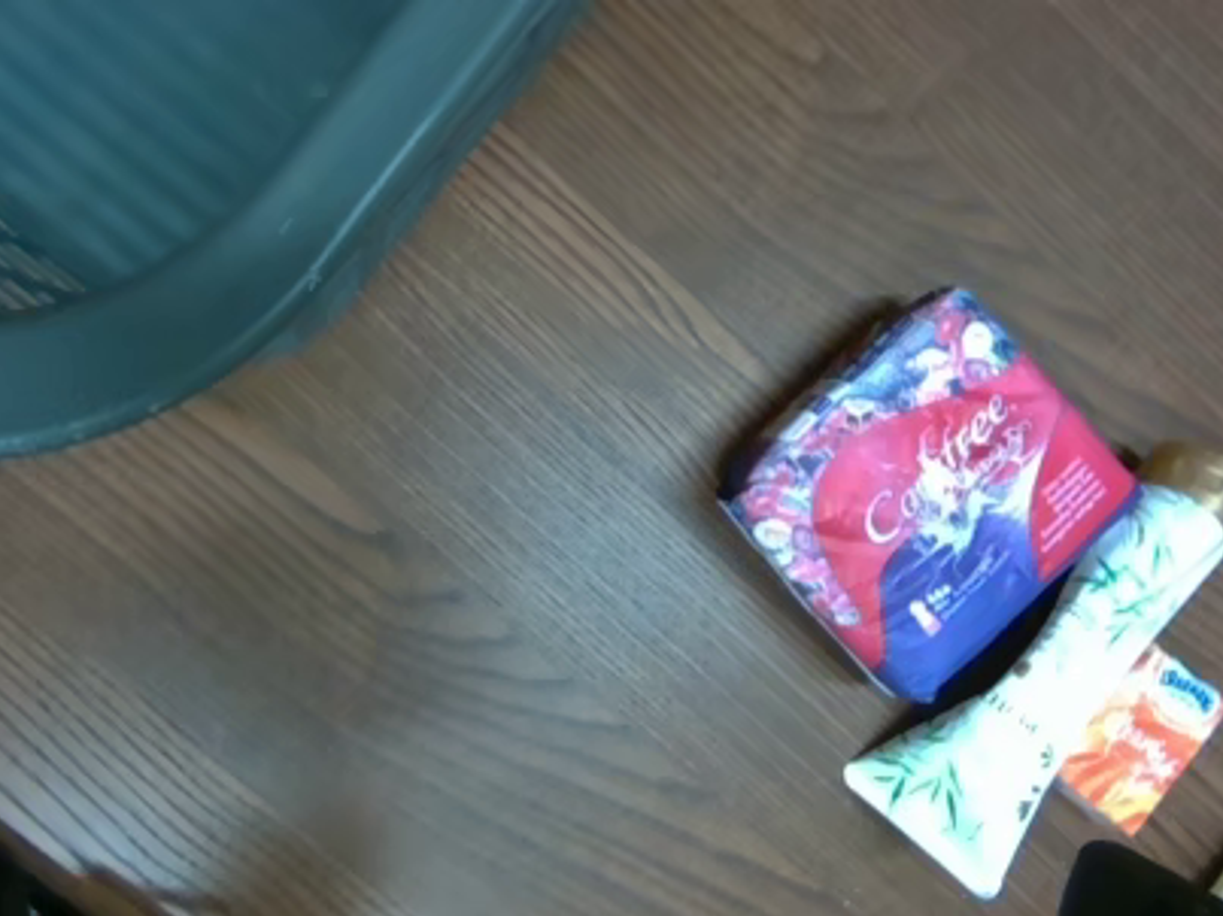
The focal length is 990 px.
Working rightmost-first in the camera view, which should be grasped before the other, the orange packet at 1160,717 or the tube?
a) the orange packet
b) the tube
a
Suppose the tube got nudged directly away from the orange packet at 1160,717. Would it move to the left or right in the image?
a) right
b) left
b
